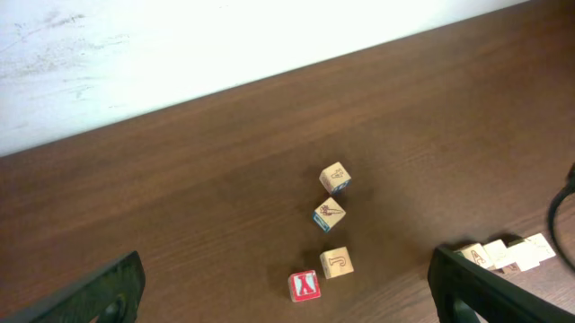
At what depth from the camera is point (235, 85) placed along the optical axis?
510 millimetres

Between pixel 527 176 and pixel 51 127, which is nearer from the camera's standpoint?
pixel 51 127

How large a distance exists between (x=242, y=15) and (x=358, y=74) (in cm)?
24.4

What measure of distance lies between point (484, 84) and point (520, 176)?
19.5cm

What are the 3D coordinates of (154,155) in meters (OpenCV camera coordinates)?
(-0.200, -0.010, 0.436)

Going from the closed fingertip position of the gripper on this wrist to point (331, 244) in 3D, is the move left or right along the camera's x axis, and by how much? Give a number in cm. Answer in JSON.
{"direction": "right", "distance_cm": 5.9}

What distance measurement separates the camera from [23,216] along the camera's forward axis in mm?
380

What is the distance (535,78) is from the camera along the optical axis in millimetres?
577

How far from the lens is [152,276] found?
35.9 centimetres

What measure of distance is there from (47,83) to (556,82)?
0.87m

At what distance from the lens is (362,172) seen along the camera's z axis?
0.45m

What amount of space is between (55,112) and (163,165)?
163mm

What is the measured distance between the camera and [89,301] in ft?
0.23

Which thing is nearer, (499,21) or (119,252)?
(119,252)

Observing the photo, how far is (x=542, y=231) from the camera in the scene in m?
0.42

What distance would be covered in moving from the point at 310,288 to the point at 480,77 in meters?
0.52

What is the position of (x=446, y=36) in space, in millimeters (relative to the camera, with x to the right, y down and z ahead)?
(338, -270, 618)

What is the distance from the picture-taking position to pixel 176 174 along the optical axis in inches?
16.72

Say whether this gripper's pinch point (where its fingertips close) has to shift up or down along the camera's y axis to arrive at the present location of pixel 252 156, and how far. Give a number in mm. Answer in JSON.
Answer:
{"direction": "up", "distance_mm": 42}

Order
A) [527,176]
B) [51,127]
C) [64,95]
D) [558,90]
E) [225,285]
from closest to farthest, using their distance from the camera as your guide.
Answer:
[225,285], [64,95], [51,127], [527,176], [558,90]

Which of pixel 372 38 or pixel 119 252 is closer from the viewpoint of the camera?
pixel 119 252

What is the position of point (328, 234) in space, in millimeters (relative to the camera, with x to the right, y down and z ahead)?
(55, 100, 400)

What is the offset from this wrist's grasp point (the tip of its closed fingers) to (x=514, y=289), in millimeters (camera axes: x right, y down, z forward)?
(53, -5, -29)

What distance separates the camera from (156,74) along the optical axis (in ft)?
1.39

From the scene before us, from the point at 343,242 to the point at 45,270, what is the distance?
1.233 ft

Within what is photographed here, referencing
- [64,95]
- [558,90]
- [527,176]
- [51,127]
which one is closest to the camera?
[64,95]

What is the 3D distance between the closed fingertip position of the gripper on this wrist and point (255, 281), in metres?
0.30
